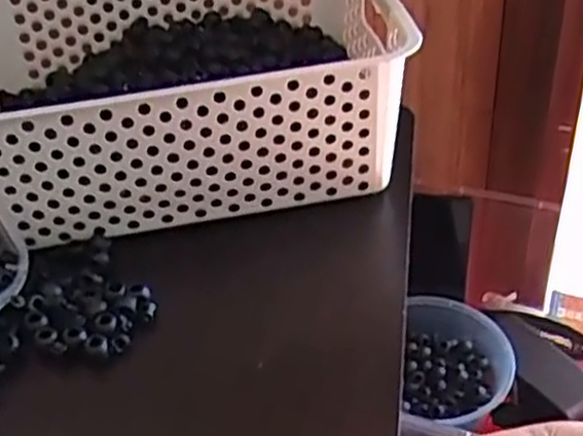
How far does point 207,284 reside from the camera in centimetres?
57.8

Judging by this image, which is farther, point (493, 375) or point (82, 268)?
point (493, 375)

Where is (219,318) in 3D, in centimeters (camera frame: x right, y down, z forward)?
(-5.2, 7.3, 59.2)

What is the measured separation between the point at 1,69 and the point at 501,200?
46.2 cm

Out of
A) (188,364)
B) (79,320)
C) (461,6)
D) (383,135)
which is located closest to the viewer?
(79,320)

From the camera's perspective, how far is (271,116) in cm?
49.9

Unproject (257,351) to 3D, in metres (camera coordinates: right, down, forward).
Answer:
(-0.025, 0.099, 0.607)

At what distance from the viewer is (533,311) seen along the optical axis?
32.94 inches

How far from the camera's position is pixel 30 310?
1.586 feet

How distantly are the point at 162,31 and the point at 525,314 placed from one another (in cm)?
46.9

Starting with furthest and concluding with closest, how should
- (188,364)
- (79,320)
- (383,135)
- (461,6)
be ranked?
(461,6)
(188,364)
(383,135)
(79,320)

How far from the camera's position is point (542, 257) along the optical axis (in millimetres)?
799

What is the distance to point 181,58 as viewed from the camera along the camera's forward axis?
591 mm

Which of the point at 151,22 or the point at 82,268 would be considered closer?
the point at 82,268

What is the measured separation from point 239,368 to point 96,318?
0.528ft

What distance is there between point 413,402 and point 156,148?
1.136ft

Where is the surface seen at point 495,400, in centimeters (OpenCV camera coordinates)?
(17.3, 15.5, 68.5)

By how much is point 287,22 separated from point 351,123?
7.31 inches

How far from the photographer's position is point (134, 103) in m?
0.473

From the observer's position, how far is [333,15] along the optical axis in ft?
2.126

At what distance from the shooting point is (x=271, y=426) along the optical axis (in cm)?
62.9

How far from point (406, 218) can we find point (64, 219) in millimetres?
240

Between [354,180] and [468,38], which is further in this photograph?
[468,38]
